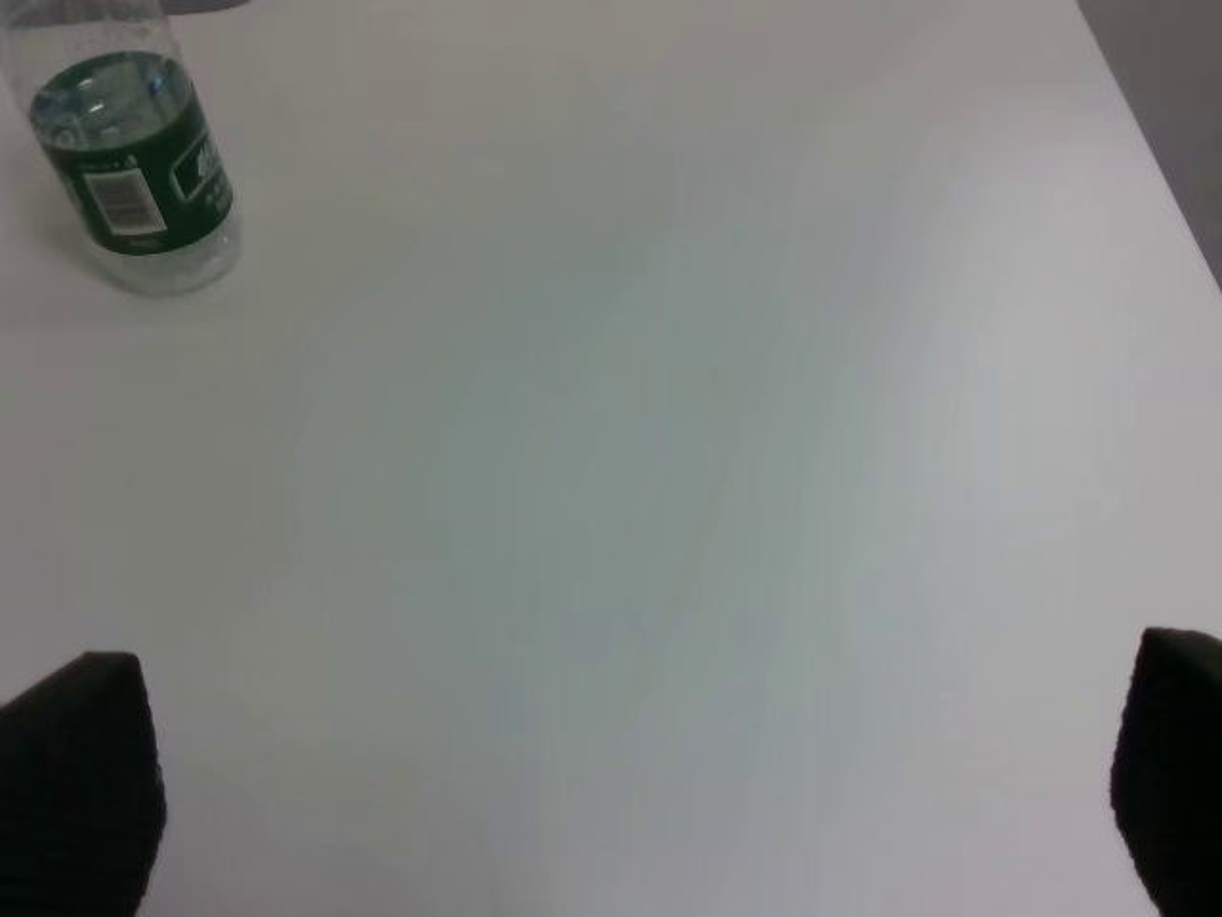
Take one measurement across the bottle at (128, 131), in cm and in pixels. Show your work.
Physical size ≈ 5.4 cm
Endpoints: (52, 162), (200, 104)
Size in the image = √((200 − 52)² + (162 − 104)²) = 159 px
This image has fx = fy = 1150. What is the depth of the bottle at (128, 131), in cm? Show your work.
Distance from the camera = focal length × physical size ÷ size in the image = 1150 × 5.4 ÷ 159 = 39.1 cm
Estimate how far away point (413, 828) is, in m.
0.32
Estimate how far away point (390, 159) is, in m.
0.50
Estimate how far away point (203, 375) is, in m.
0.42
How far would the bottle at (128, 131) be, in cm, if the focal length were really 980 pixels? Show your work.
Distance from the camera = focal length × physical size ÷ size in the image = 980 × 5.4 ÷ 159 = 33.3 cm
